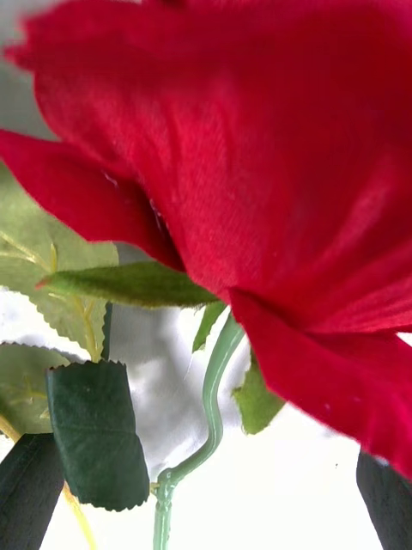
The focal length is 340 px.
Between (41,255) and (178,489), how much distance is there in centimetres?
9.5

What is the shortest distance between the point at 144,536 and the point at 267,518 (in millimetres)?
49

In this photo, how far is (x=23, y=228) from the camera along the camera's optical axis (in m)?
0.10

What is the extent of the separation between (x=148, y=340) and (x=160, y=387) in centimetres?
1.7

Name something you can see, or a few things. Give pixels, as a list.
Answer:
- red bloom (257, 155)

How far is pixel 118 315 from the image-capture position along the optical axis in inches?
4.05

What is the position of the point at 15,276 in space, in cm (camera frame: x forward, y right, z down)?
(10.1, -5.6, 0.0)

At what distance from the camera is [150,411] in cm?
11.2

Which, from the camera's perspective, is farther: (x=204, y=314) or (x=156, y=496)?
(x=156, y=496)

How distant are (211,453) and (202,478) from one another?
1.3 centimetres

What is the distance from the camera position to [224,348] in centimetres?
10.3

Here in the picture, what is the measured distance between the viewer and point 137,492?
8.3 centimetres

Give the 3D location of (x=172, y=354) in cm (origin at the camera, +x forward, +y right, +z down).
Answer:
(10.5, -0.9, 2.4)

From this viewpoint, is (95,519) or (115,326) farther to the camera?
(95,519)

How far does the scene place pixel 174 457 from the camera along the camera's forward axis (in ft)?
0.39

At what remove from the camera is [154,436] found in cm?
11.5

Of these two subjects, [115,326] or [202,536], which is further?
[202,536]

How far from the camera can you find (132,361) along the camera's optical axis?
10.7cm
